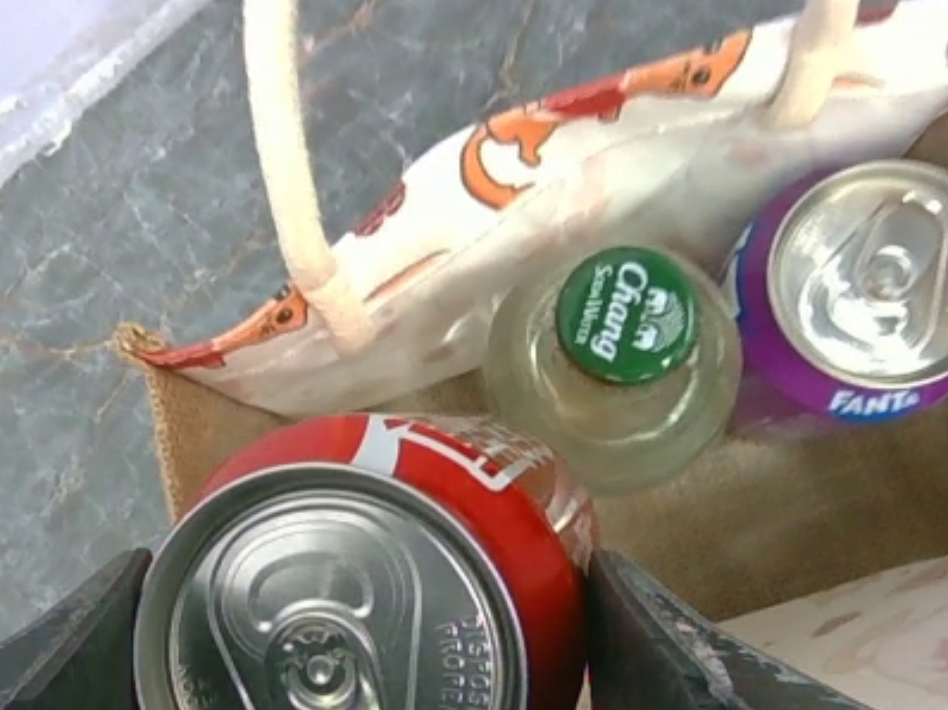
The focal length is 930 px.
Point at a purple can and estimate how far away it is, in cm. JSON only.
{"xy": [868, 284], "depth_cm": 21.5}
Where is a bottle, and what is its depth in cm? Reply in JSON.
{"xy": [615, 360], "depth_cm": 17.1}
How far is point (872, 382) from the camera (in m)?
0.22
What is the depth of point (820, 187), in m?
0.22
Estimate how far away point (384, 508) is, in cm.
11.7
